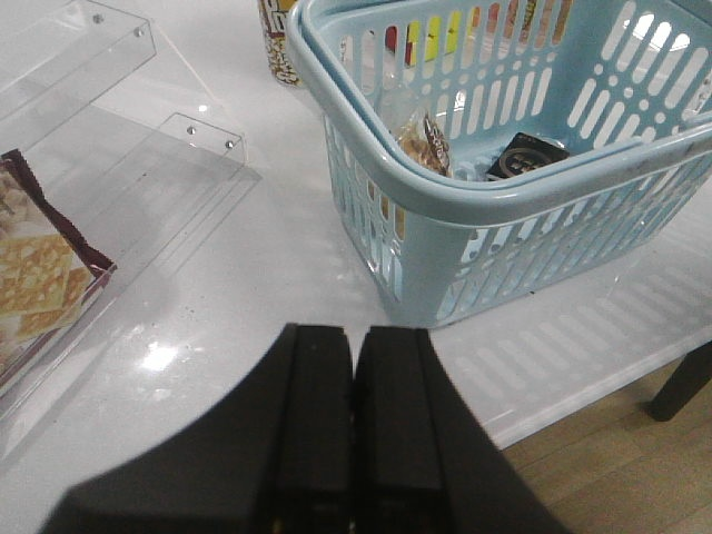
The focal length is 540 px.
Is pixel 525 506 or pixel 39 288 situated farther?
pixel 39 288

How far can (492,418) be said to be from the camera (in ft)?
1.256

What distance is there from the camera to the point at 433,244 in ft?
1.045

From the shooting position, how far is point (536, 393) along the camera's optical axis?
1.300 feet

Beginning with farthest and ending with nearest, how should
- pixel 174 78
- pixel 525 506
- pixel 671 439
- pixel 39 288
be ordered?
1. pixel 671 439
2. pixel 174 78
3. pixel 39 288
4. pixel 525 506

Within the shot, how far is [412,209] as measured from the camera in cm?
27.3

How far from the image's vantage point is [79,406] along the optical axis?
380 mm

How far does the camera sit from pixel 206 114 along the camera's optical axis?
1.937 feet

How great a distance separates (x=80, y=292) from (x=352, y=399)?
0.377 m

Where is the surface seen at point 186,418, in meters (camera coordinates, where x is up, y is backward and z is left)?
(-0.121, -0.376, 0.117)

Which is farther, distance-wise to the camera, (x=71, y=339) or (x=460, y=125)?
(x=460, y=125)

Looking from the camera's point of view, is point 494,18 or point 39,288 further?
point 494,18

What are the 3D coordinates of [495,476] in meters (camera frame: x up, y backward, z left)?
(-0.031, -0.072, -0.018)

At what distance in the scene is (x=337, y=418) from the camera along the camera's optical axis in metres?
0.084

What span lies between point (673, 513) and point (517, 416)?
35.01 inches

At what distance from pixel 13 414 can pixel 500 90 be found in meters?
0.475

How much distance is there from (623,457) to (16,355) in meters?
1.100

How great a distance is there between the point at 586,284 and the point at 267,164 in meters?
0.314

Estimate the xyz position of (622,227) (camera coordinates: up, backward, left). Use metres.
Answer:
(0.011, -0.408, -0.197)

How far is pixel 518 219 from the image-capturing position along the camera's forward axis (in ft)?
0.898

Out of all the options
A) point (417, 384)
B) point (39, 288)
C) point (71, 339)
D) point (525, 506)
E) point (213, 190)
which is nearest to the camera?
point (525, 506)

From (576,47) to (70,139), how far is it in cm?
49.9

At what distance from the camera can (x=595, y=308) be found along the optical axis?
442 mm
